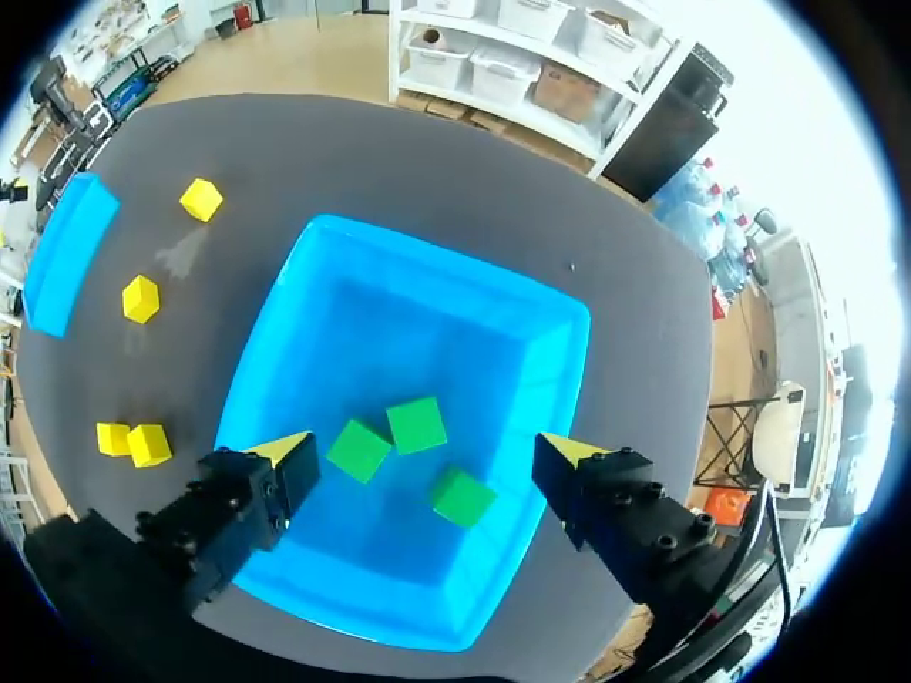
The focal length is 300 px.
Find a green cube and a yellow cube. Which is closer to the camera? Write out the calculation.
Green cube: at (416, 420), depth ≈ 16.4 cm
Yellow cube: at (201, 199), depth ≈ 19.9 cm
Depths: 16.4 < 19.9
Closer: green cube
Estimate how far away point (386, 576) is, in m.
0.17
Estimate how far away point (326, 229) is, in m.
0.15
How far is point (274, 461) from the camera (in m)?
0.07
